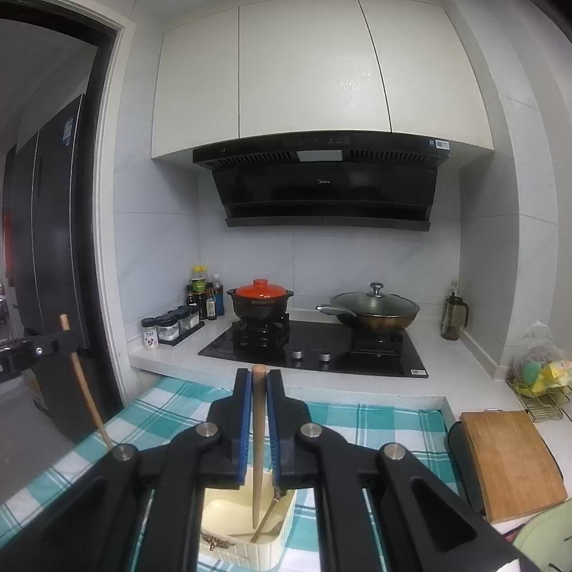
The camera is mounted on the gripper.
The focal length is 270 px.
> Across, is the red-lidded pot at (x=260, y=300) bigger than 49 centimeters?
no
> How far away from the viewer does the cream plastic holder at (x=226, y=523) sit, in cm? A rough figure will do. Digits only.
34
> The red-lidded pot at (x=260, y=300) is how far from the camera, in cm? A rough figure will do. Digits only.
92
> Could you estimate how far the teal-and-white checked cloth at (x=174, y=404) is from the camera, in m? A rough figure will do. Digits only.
0.70
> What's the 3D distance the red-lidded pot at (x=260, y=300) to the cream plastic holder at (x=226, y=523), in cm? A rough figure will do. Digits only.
69
